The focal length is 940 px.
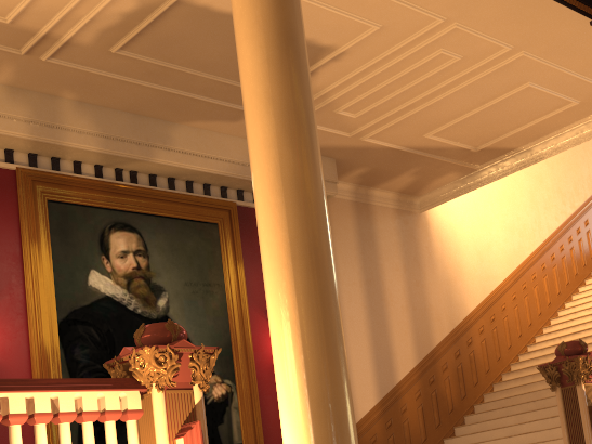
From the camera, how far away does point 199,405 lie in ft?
17.4

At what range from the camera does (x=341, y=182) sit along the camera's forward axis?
40.8ft

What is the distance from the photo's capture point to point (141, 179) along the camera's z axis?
10.2m

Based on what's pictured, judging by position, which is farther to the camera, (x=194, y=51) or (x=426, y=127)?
(x=426, y=127)

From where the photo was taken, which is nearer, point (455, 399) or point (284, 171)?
point (284, 171)

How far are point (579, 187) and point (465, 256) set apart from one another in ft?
12.8

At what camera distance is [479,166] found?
40.9 feet

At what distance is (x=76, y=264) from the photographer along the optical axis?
30.6ft

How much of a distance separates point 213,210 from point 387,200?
10.7 ft

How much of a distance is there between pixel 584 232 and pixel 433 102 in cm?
710

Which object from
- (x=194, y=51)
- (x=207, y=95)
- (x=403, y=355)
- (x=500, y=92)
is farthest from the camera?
(x=403, y=355)

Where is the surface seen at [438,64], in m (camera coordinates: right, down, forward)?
(1.41, -1.54, 9.59)

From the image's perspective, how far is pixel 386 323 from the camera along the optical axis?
1230cm

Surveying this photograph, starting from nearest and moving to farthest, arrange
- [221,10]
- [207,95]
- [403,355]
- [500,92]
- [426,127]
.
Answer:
1. [221,10]
2. [207,95]
3. [500,92]
4. [426,127]
5. [403,355]

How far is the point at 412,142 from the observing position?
1144 cm

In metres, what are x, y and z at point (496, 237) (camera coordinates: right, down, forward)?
(3.11, 0.23, 14.51)

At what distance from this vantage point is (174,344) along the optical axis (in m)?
5.24

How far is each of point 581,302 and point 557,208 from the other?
183 cm

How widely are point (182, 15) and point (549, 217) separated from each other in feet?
30.2

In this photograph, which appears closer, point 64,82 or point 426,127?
point 64,82

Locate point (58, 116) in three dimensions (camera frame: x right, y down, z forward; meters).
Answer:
(-2.20, -0.95, 9.31)

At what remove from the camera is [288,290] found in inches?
173

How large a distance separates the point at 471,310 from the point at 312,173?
9408 millimetres
